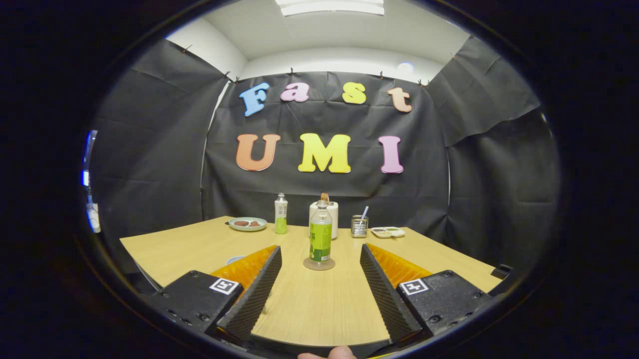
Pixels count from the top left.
Camera-to-spot at pixel [420, 273] range? (Unit: centimetres) A rough figure will do. Digits only.
Answer: 8
Could you check which is nearer to the camera, the round coaster located at [319, 264] or the small jar located at [359, 225]?
Answer: round coaster
Roughly how far is the spot at pixel [336, 77] from the small tray located at [388, 232] in the actual scene? (Unit: centimetres) A rough figure will do. Digits only.
Answer: 131
What's the z-distance of the small tray located at [388, 232] from the camera? (Unit: centimetres) A rough figure will do. Digits only.
Answer: 70
In terms of distance to the camera, which is greater: the spot at pixel [409, 236] or the spot at pixel [386, 189]?
Answer: spot at pixel [386, 189]
Camera distance of the spot at pixel [373, 93]? (Unit: centimetres) A rough figure will do. Digits only.
Answer: 99
